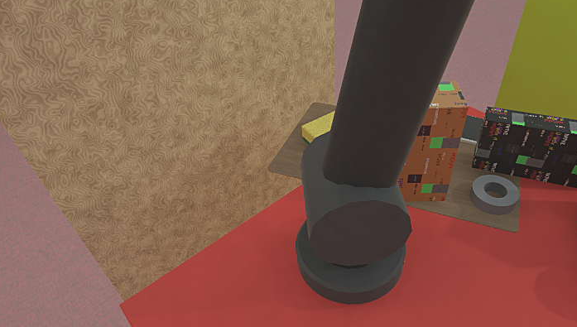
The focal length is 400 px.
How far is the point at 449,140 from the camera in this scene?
521 mm

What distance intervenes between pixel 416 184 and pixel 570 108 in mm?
616

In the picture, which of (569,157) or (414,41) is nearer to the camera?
(414,41)

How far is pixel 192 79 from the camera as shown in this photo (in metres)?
0.802

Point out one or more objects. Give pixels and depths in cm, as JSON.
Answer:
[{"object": "box", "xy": [544, 147], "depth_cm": 57.2}]

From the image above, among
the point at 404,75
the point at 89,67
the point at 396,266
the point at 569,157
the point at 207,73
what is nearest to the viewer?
the point at 404,75

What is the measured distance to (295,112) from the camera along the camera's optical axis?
1.043m

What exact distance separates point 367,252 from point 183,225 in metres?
0.643

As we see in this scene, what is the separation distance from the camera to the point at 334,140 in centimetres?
39.0

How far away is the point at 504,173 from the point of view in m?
0.627

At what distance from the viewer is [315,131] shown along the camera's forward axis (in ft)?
2.300

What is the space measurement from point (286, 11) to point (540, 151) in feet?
1.853

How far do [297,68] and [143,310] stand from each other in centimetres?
64.9

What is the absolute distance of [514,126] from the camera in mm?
569

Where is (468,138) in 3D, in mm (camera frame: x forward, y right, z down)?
(686, 312, -43)

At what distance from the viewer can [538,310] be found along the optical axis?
463 mm

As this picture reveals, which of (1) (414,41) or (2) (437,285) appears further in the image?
(2) (437,285)

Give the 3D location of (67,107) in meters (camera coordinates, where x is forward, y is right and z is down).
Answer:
(0.678, -0.363, -0.093)
